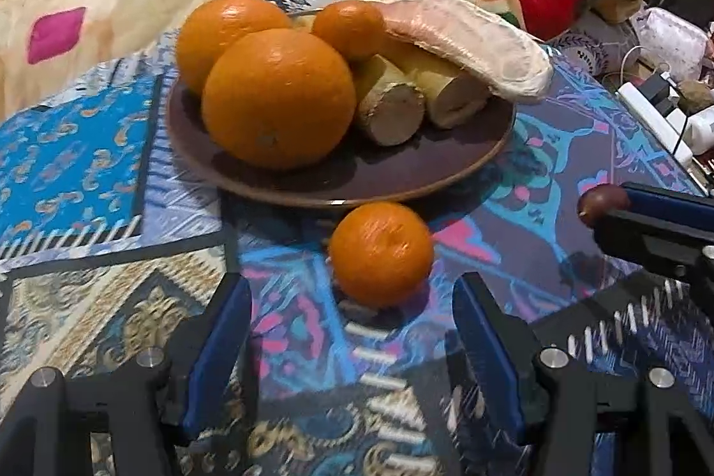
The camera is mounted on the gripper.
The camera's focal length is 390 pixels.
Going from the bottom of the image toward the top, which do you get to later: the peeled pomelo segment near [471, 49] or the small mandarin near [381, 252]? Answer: The peeled pomelo segment.
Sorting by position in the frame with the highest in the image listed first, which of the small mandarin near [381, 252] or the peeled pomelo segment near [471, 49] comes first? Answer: The peeled pomelo segment.
